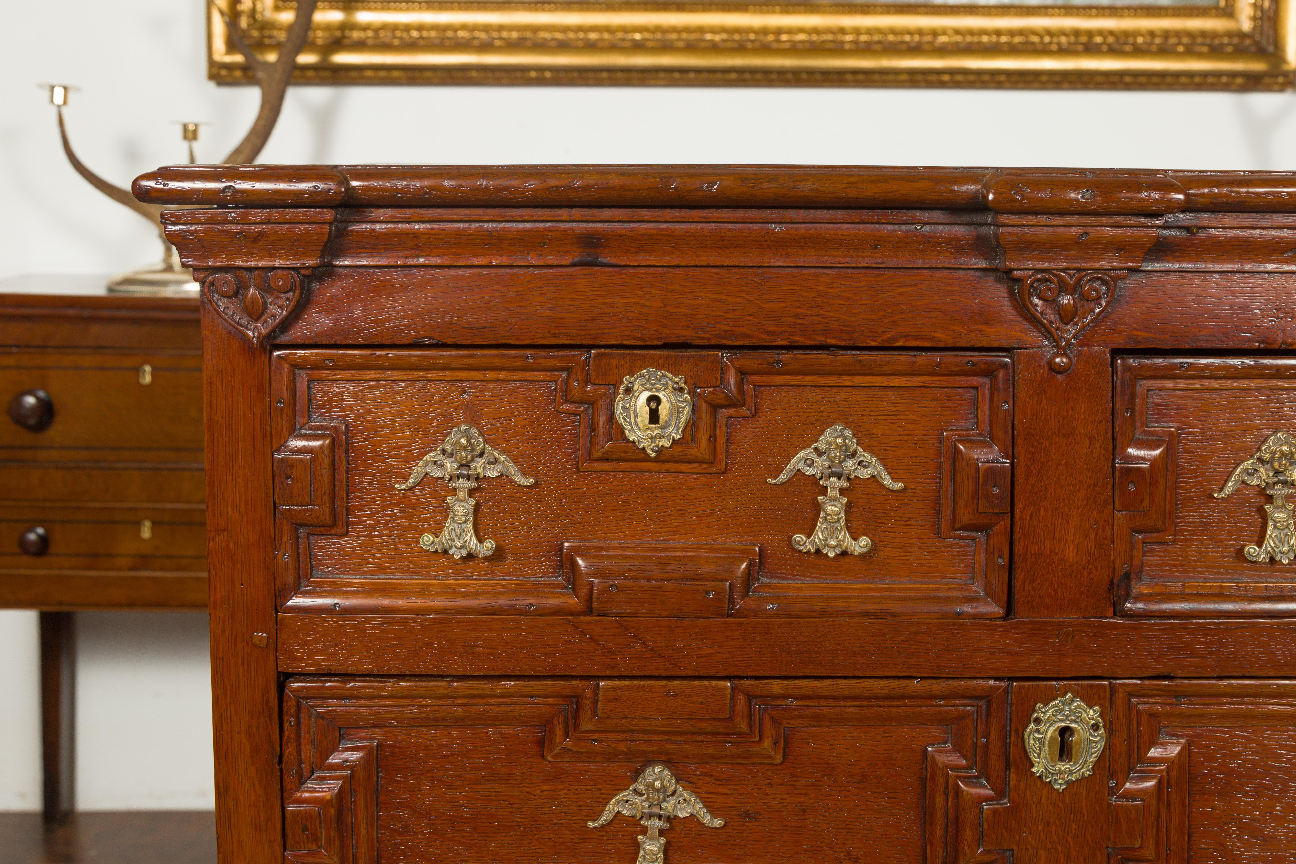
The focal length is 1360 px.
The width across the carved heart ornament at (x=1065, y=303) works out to 6.1 centimeters.
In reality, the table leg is 3.7 centimeters wide.
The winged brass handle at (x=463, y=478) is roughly 8.6 centimeters across.
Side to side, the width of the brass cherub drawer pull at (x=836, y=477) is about 8.5 centimeters.
